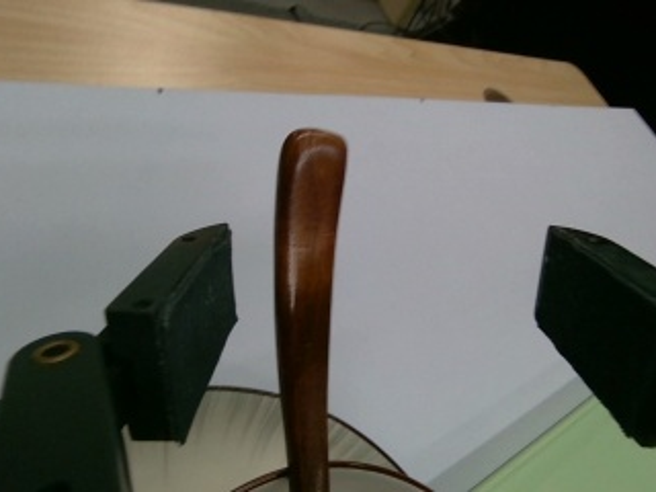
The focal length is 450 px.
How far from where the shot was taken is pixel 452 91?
0.423m

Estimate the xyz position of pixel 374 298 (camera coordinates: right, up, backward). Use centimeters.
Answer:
(2.4, -2.8, -23.4)

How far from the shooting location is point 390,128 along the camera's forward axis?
313mm

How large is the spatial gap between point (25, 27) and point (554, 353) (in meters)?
0.358

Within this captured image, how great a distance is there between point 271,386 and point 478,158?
0.803 ft

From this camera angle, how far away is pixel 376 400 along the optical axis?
0.673 feet

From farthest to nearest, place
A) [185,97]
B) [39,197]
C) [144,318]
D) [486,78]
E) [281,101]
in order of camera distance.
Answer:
[486,78] → [281,101] → [185,97] → [39,197] → [144,318]

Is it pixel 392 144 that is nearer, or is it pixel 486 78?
pixel 392 144

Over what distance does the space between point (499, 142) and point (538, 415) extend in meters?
0.223

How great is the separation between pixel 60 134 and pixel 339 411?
17.7 cm

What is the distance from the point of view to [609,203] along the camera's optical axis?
403 millimetres

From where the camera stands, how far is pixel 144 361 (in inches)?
2.66

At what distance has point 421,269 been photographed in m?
0.259

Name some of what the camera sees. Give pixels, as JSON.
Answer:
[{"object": "spoon handle", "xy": [308, 267]}]

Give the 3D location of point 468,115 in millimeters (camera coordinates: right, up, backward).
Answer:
(118, 109, -368)

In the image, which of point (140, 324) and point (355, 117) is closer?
point (140, 324)

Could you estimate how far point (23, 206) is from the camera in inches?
7.19

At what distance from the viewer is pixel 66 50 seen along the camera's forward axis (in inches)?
9.92
